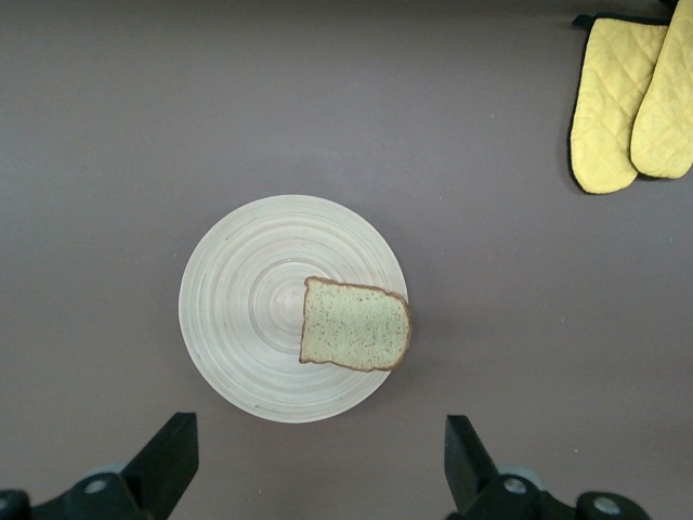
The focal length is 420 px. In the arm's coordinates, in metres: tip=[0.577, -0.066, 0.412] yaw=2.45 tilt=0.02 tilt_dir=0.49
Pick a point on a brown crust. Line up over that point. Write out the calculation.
Brown crust: at (326, 281)
Spot straight below the gripper: (344, 279)
Gap right in the image ≈ -0.024 m
Gap up in the image ≈ -0.001 m
Image right, in the arm's axes = (cos(yaw), sin(yaw)) = (cos(2.45), sin(2.45)) = (-0.770, 0.638)
Image up, in the arm's axes = (-sin(yaw), cos(yaw)) = (-0.638, -0.770)
Move = gap right * image right + gap up * image up = -0.024 * (-0.770, 0.638) + (-0.001) * (-0.638, -0.770) = (0.019, -0.015) m
Target = tip + move = (0.577, -0.066) + (0.019, -0.015) = (0.596, -0.081) m
Distance to move = sqrt(0.019^2 + (-0.015)^2) = 0.024 m
Lined up to begin with (within 0.02 m)? 0.024 >= 0.02, so no
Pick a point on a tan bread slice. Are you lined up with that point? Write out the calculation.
Tan bread slice: at (357, 325)
Spot straight below the gripper: (344, 279)
Gap right in the image ≈ 0.016 m
Gap up in the image ≈ -0.057 m
Image right, in the arm's axes = (cos(yaw), sin(yaw)) = (cos(2.45), sin(2.45)) = (-0.770, 0.638)
Image up, in the arm's axes = (-sin(yaw), cos(yaw)) = (-0.638, -0.770)
Move = gap right * image right + gap up * image up = 0.016 * (-0.770, 0.638) + (-0.057) * (-0.638, -0.770) = (0.024, 0.054) m
Target = tip + move = (0.577, -0.066) + (0.024, 0.054) = (0.601, -0.012) m
Distance to move = sqrt(0.024^2 + 0.054^2) = 0.059 m
Lined up (within 0.02 m)? 0.059 >= 0.02, so no
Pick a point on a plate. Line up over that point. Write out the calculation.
Plate: at (249, 268)
Spot straight below the gripper: (344, 279)
Gap right in the image ≈ -0.127 m
Gap up in the image ≈ 0.017 m
Image right, in the arm's axes = (cos(yaw), sin(yaw)) = (cos(2.45), sin(2.45)) = (-0.770, 0.638)
Image up, in the arm's axes = (-sin(yaw), cos(yaw)) = (-0.638, -0.770)
Move = gap right * image right + gap up * image up = -0.127 * (-0.770, 0.638) + 0.017 * (-0.638, -0.770) = (0.087, -0.094) m
Target = tip + move = (0.577, -0.066) + (0.087, -0.094) = (0.664, -0.160) m
Distance to move = sqrt(0.087^2 + (-0.094)^2) = 0.128 m
Lined up to begin with (within 0.02 m)? 0.128 >= 0.02, so no
